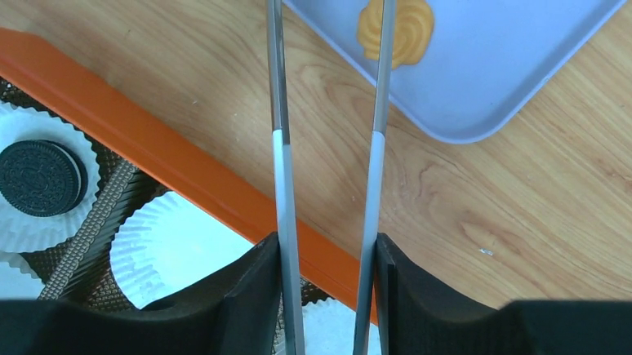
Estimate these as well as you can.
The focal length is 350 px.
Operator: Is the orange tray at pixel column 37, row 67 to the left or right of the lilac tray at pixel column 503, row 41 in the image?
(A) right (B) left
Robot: (B)
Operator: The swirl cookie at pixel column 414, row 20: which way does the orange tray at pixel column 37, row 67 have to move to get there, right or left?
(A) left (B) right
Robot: (B)
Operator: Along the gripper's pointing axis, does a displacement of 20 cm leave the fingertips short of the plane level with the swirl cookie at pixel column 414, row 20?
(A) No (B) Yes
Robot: (A)
